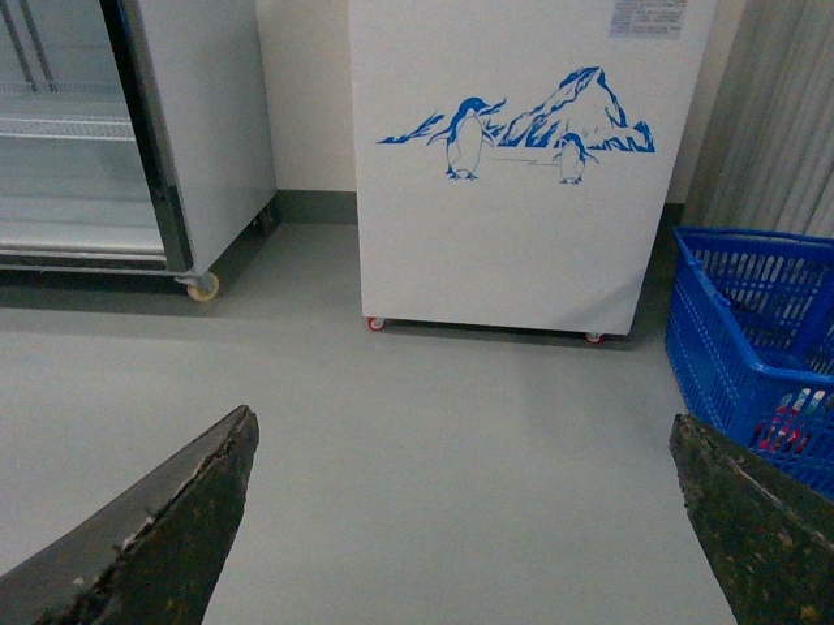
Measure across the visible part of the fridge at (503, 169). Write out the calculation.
Physical size ≈ 49.5 cm
Endpoints: (357, 169), (671, 169)
Apparent size = 671 - 357 = 314 px
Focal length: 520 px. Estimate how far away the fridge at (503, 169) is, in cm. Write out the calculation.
Distance = focal length · physical size / apparent size = 520 · 49.5 / 314 = 82.0 cm
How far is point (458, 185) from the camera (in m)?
0.848
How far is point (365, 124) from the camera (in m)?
0.815
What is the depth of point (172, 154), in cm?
85.4
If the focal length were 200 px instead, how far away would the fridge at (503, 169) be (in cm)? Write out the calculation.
Distance = focal length · physical size / apparent size = 200 · 49.5 / 314 = 31.5 cm
